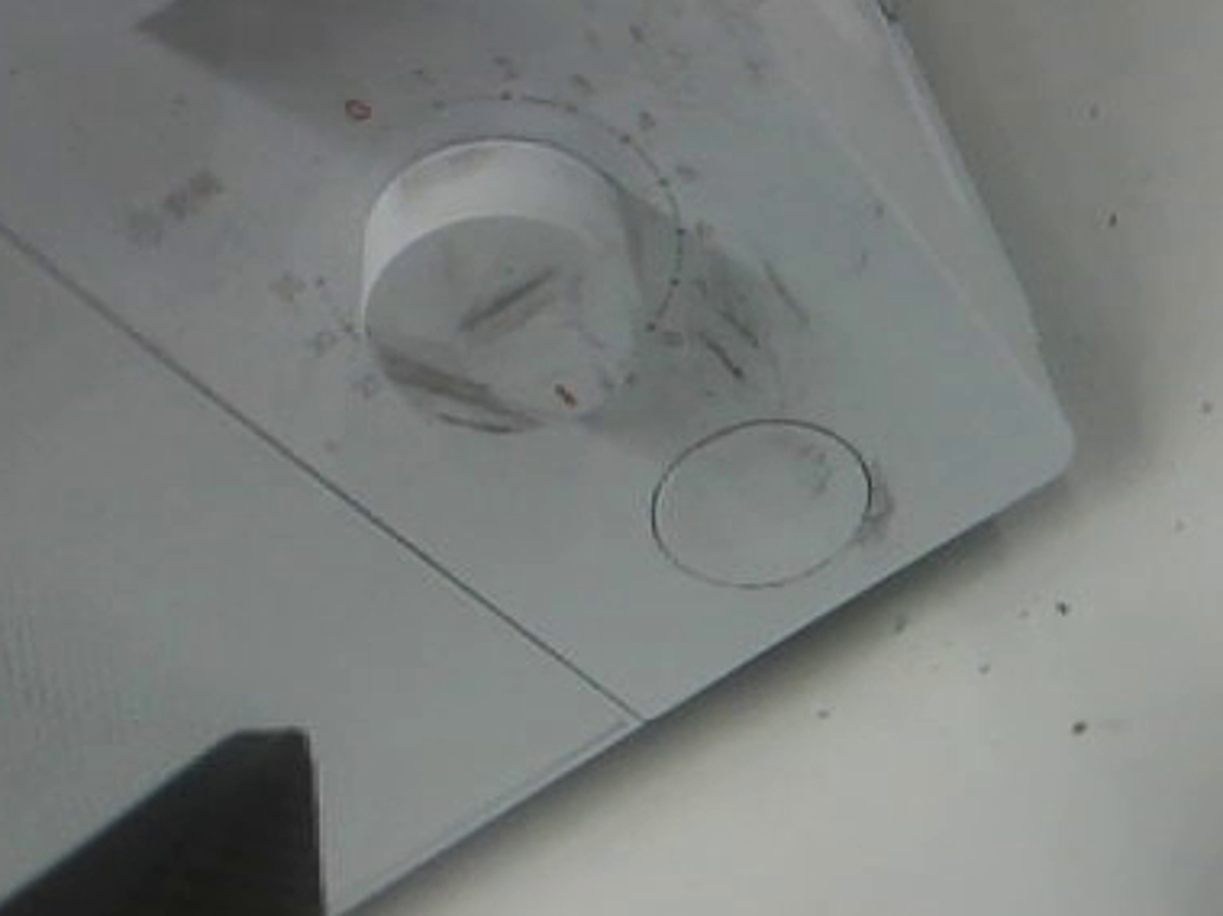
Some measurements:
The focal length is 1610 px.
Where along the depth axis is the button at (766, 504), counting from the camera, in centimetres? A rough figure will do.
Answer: It's about 26 cm away.
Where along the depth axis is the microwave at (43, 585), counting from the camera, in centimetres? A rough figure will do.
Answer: It's about 25 cm away.
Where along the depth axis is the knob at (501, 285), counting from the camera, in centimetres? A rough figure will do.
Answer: It's about 21 cm away.
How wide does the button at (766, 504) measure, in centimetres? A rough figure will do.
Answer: Approximately 4 cm.
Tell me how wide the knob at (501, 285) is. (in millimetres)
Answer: I'd say 35 mm.
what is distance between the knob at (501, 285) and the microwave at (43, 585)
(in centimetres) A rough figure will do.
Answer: Somewhere around 10 cm.
